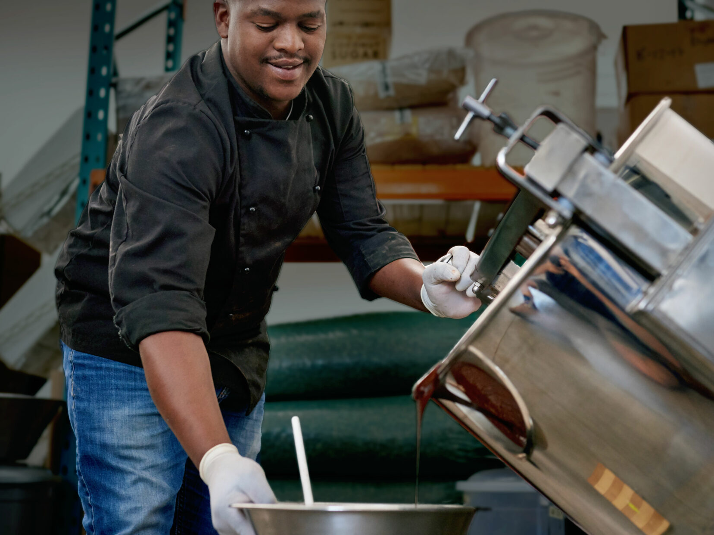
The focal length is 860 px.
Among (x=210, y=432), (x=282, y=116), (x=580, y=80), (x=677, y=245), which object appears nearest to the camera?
(x=677, y=245)

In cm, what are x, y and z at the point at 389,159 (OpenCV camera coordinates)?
(8, -27, 212)

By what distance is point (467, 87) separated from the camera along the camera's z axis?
113 inches

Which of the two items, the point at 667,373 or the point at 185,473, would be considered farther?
the point at 185,473

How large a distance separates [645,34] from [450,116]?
568 millimetres

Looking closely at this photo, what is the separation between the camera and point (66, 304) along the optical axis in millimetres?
1125

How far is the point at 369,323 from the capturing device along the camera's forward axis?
86.1 inches

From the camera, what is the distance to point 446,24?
3.47m

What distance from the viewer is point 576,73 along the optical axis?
6.85 feet

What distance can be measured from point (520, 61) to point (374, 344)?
80 cm

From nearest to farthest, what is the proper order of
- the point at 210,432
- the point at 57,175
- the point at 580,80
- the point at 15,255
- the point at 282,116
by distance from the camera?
the point at 210,432
the point at 282,116
the point at 580,80
the point at 57,175
the point at 15,255

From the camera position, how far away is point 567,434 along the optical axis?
2.09 feet

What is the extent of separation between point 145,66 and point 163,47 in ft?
0.50

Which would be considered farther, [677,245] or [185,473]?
[185,473]

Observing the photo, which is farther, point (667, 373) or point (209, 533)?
point (209, 533)

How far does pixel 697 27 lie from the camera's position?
2.19 metres

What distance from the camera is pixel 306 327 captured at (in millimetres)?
2261

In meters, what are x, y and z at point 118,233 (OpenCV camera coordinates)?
(-0.26, -0.04, 0.94)

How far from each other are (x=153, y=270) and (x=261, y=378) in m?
0.36

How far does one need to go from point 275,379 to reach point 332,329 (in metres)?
0.20

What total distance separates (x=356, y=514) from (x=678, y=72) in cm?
185

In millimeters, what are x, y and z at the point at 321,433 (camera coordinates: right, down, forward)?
(-85, 400, 2075)

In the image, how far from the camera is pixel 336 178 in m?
1.24
